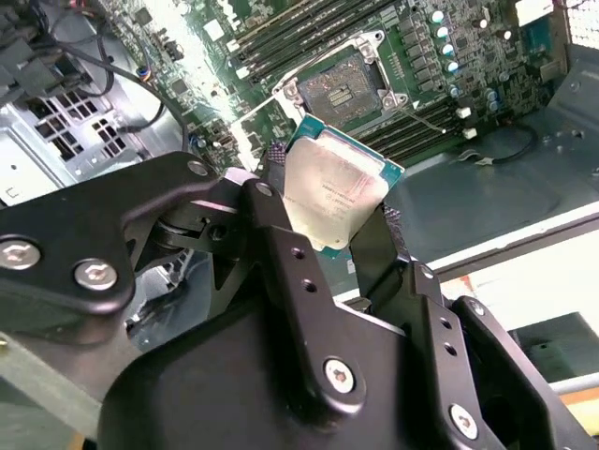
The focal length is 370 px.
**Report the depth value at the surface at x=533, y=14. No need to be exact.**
26 centimeters

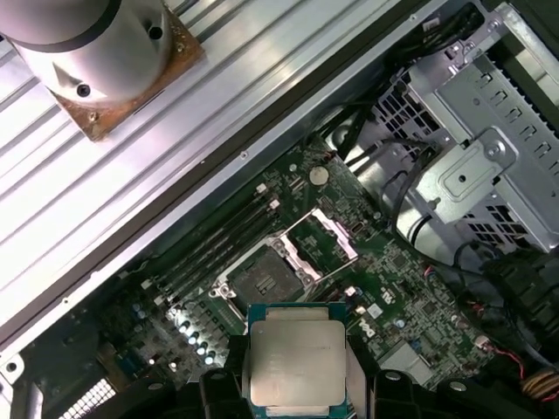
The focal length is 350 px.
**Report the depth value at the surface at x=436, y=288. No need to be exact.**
36 centimeters

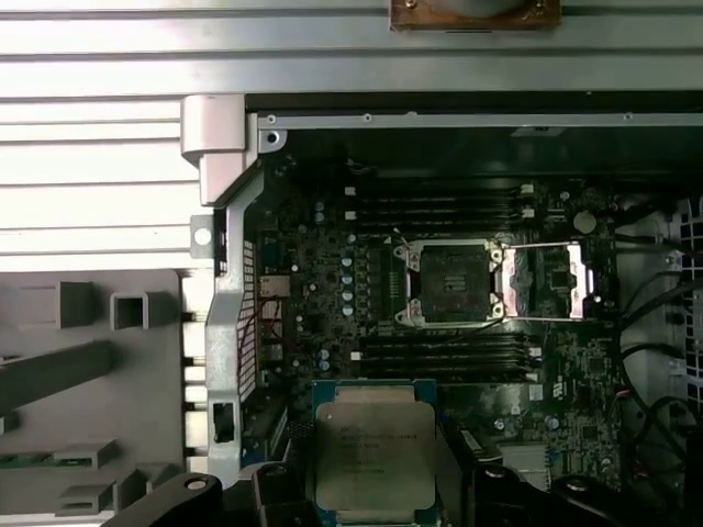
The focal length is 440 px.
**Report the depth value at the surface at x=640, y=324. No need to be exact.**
39 centimeters

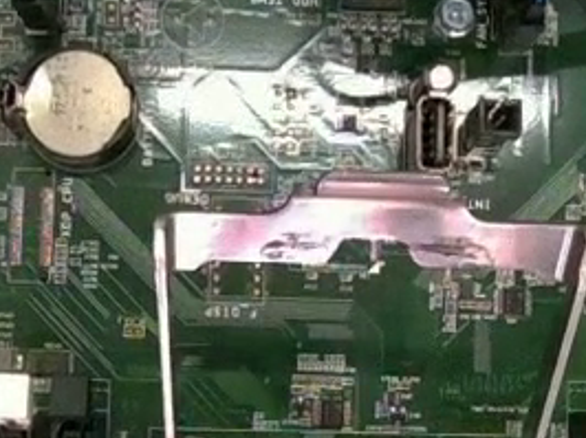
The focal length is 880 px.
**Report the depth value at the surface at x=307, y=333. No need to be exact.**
16 centimeters

